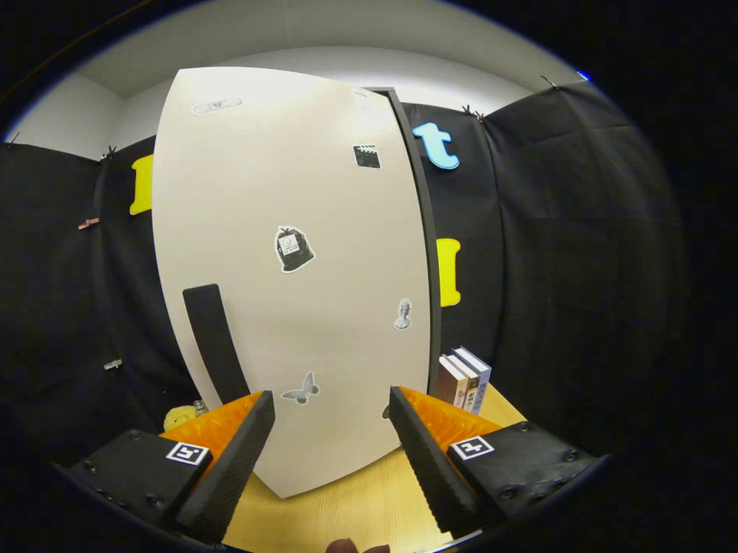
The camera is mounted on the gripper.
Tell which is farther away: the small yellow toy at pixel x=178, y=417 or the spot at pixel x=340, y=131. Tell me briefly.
It would be the small yellow toy at pixel x=178, y=417.
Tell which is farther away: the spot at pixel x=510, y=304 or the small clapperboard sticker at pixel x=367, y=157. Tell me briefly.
It would be the spot at pixel x=510, y=304.
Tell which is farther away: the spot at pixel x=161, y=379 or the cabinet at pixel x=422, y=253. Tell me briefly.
It would be the spot at pixel x=161, y=379.
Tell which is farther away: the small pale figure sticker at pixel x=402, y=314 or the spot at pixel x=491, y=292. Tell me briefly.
It would be the spot at pixel x=491, y=292.
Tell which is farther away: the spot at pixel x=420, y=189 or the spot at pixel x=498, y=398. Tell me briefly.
It would be the spot at pixel x=498, y=398.
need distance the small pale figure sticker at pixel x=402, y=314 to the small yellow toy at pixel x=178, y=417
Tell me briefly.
roughly 69.3 centimeters
